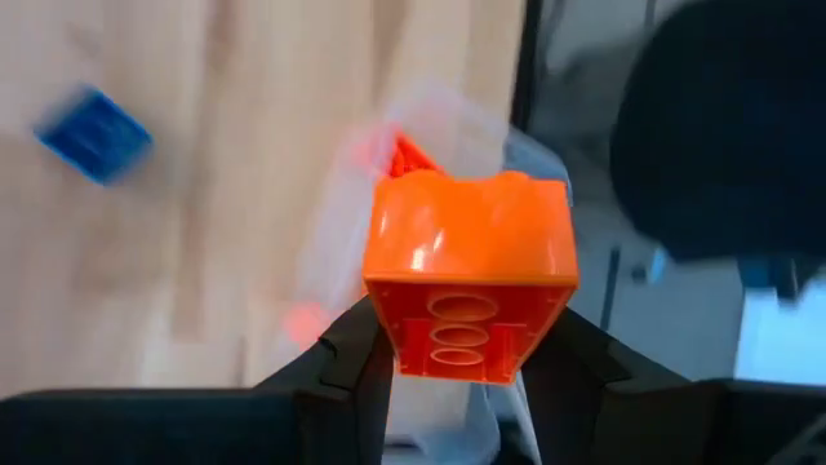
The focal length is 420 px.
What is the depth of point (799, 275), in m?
1.330
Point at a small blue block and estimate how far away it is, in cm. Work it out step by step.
Position in the image: (98, 140)
Opposite edges: (73, 164), (119, 108)
Size in the image = sqrt((119 - 73)^2 + (164 - 108)^2) = 72 px
Actual size: about 3.3 cm
Depth = focal length * actual size / size in the image = 420 * 3.3 / 72 = 19.2 cm
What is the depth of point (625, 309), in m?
1.733
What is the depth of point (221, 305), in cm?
24.5
